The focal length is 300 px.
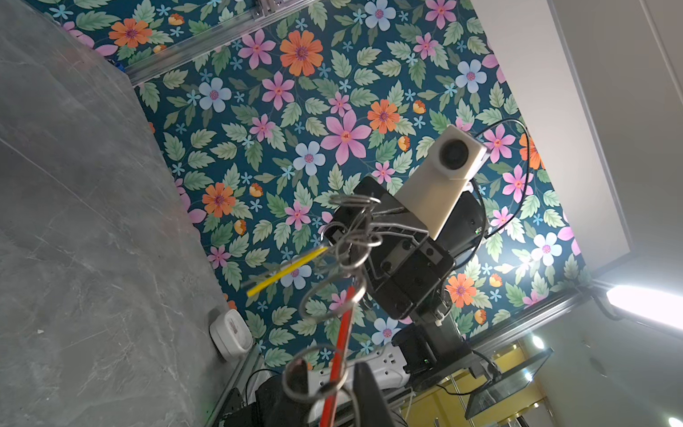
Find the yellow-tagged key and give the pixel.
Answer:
(283,272)

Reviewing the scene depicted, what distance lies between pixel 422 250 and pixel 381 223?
0.076 meters

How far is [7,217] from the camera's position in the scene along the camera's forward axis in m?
0.304

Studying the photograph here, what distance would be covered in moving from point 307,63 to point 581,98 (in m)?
0.869

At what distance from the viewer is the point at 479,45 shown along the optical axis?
0.855 m

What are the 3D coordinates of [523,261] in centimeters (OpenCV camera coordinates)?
(51.8, 12.9, 86.5)

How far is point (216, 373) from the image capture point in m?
0.569

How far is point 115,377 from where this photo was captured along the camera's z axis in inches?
13.92

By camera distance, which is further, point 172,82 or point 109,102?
point 172,82

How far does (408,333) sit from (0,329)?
54.9 centimetres

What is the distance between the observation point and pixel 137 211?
53.8 cm

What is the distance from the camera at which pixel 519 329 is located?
0.845 meters

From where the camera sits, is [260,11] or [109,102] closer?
[109,102]

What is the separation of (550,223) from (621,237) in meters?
0.343

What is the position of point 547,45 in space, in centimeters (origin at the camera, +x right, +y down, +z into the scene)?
(63.9, -49.1, 94.0)

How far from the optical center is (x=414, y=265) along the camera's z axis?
246 mm

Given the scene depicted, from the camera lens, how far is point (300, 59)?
2.680 feet

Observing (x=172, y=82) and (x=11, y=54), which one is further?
(x=172, y=82)
